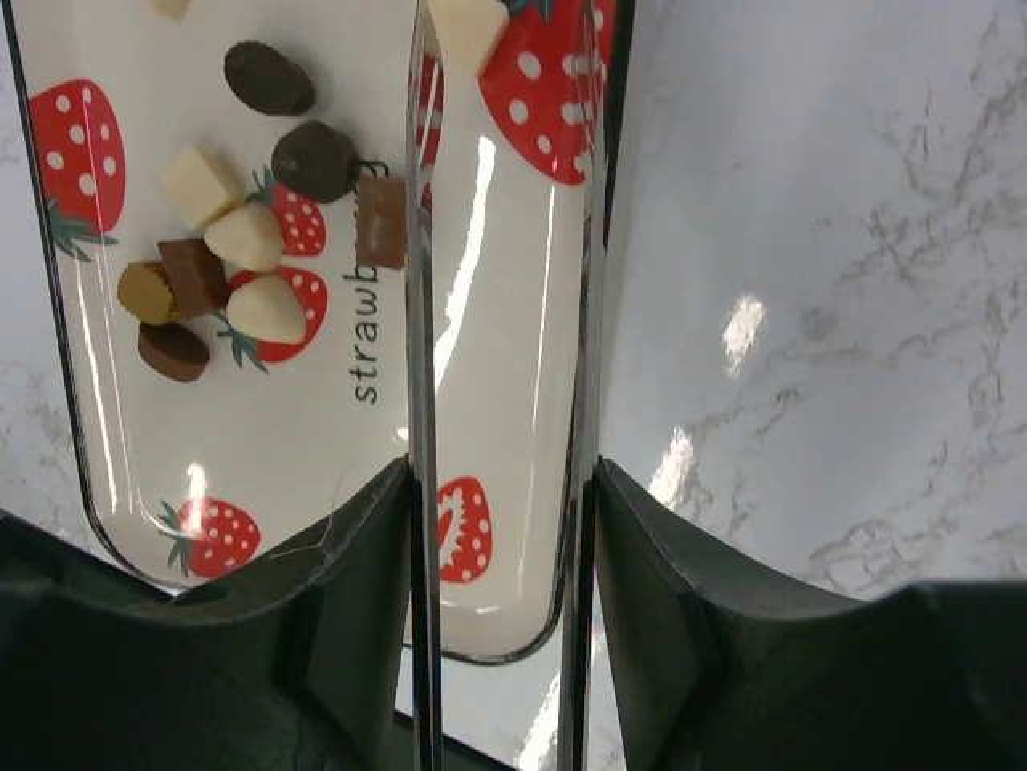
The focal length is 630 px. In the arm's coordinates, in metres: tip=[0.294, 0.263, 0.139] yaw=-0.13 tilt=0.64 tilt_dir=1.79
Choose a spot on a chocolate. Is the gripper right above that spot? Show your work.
Chocolate: pixel (265, 79)
Where the gripper would land: (576, 363)
Gap right in the picture ≈ -0.118 m
Gap up in the picture ≈ 0.111 m
Picture right, in the arm's axes = (cos(yaw), sin(yaw)) = (cos(-0.13), sin(-0.13)) = (0.992, -0.130)
Picture up, in the arm's axes = (-sin(yaw), cos(yaw)) = (0.130, 0.992)
Move = gap right · picture right + gap up · picture up = -0.118 · (0.992, -0.130) + 0.111 · (0.130, 0.992) = (-0.103, 0.125) m
Goal = tip + move = (0.294, 0.263) + (-0.103, 0.125) = (0.191, 0.388) m
Length of the move = √((-0.103)² + 0.125²) = 0.162 m
Lined up (within 0.02 m)? 0.162 ≥ 0.02, so no
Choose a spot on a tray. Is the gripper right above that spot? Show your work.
Tray: pixel (230, 458)
Where the gripper would land: (576, 363)
Gap right in the picture ≈ -0.179 m
Gap up in the picture ≈ -0.060 m
Picture right, in the arm's axes = (cos(yaw), sin(yaw)) = (cos(-0.13), sin(-0.13)) = (0.992, -0.130)
Picture up, in the arm's axes = (-sin(yaw), cos(yaw)) = (0.130, 0.992)
Move = gap right · picture right + gap up · picture up = -0.179 · (0.992, -0.130) + (-0.060) · (0.130, 0.992) = (-0.185, -0.036) m
Goal = tip + move = (0.294, 0.263) + (-0.185, -0.036) = (0.109, 0.227) m
Length of the move = √((-0.185)² + (-0.036)²) = 0.188 m
Lined up (within 0.02 m)? 0.188 ≥ 0.02, so no
